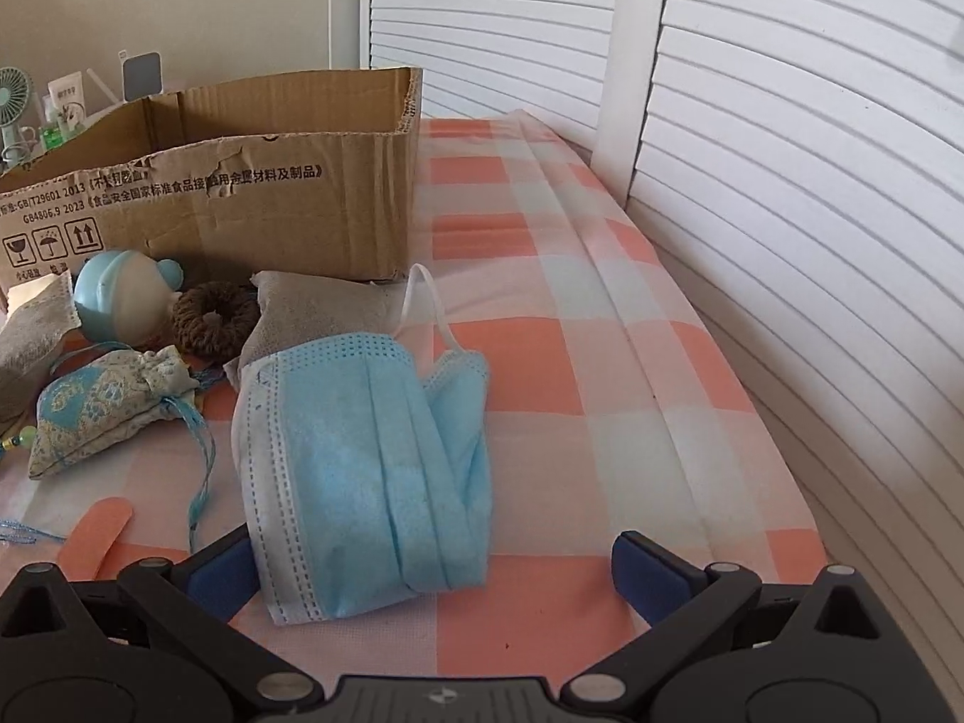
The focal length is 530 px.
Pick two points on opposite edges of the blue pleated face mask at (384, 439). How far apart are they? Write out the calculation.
True size ≈ 7.2 cm
Edges: (237, 469), (483, 420)
Apparent size = √((483 - 237)² + (469 - 420)²) = 251 px
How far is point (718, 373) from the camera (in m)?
0.207
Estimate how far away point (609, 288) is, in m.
0.251
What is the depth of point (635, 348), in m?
0.218
